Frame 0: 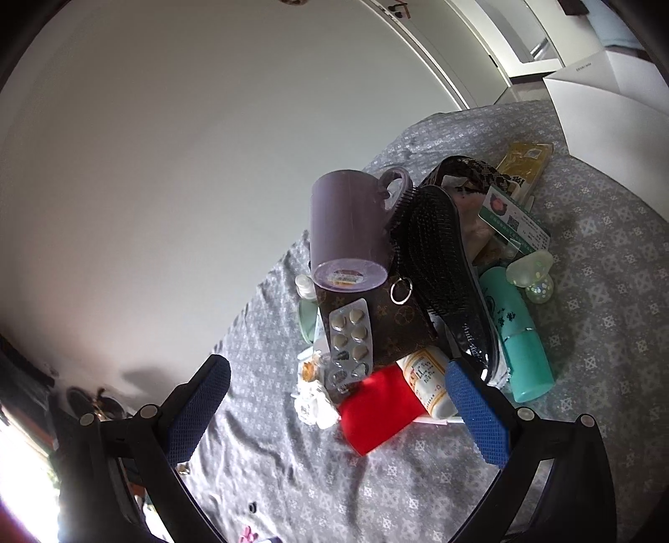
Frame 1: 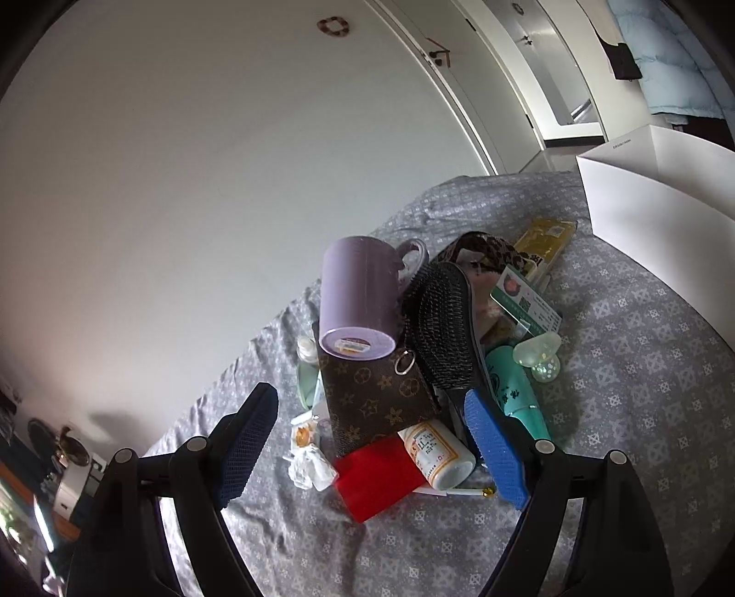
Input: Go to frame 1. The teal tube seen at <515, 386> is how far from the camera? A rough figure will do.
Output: 208 mm
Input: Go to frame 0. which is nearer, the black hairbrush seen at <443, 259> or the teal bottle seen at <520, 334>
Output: the teal bottle
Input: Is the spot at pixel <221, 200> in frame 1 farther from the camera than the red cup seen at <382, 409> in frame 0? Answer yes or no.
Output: yes
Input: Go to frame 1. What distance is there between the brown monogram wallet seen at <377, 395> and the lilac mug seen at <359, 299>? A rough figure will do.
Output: 92 mm
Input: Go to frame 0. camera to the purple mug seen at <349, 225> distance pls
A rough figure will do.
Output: 225 mm
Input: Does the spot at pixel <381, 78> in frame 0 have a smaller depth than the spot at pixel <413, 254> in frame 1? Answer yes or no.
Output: no
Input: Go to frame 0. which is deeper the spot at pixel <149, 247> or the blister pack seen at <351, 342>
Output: the spot at pixel <149, 247>
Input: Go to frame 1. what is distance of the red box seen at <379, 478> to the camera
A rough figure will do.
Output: 232 mm
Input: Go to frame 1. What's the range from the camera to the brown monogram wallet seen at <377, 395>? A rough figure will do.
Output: 259 mm
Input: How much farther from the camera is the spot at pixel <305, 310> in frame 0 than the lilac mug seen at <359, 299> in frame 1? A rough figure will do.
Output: 124 mm
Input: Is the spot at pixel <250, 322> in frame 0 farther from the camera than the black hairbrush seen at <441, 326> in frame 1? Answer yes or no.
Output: yes
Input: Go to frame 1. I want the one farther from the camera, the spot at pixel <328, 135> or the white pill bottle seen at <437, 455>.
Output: the spot at pixel <328, 135>
